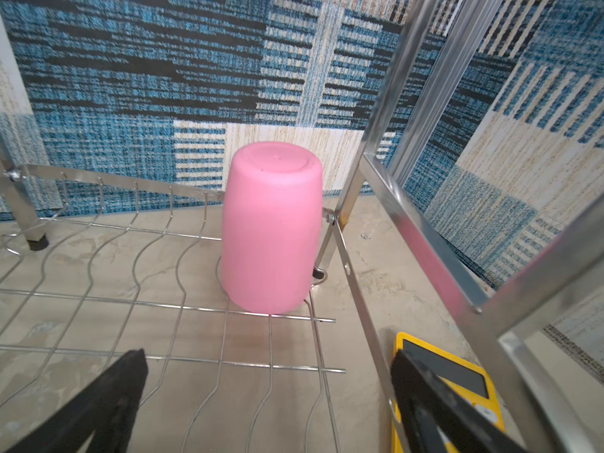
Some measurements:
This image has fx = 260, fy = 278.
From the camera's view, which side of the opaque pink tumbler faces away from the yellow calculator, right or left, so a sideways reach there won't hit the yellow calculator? left
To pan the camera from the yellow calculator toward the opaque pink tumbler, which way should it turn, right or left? left
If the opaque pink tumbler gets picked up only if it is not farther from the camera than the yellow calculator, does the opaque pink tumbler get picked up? yes
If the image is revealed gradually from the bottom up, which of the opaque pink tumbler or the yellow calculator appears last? the opaque pink tumbler
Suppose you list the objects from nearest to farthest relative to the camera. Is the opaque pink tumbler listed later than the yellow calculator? no
